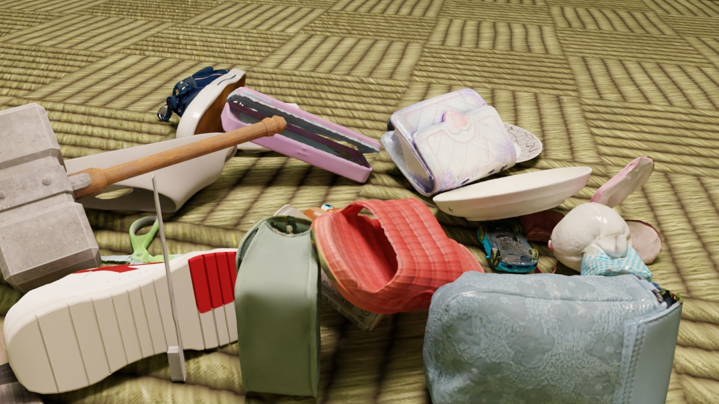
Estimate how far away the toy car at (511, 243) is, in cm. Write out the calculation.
Edge pixels: (484, 250), (537, 250)
Real size across the view ≈ 5.8 cm
Size in pixels = 537 - 484 = 53 px
Focal length ≈ 620 px
Depth = focal length * real size / size in pixels = 620 * 5.8 / 53 = 67.8 cm
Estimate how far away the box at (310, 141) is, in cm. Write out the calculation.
Edge pixels: (224, 105), (370, 165)
Real size across the view ≈ 21.2 cm
Size in pixels = sqrt((370 - 224)^2 + (165 - 105)^2) = 158 px
Depth = focal length * real size / size in pixels = 620 * 21.2 / 158 = 83.2 cm
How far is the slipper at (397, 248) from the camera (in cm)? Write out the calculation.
Edge pixels: (319, 261), (478, 263)
Real size across the view ≈ 13.9 cm
Size in pixels = sqrt((478 - 319)^2 + (263 - 261)^2) = 159 px
Depth = focal length * real size / size in pixels = 620 * 13.9 / 159 = 54.2 cm
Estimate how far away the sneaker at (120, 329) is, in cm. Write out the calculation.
Edge pixels: (5, 348), (233, 291)
Real size across the view ≈ 21.1 cm
Size in pixels = sqrt((233 - 5)^2 + (348 - 291)^2) = 235 px
Depth = focal length * real size / size in pixels = 620 * 21.1 / 235 = 55.7 cm
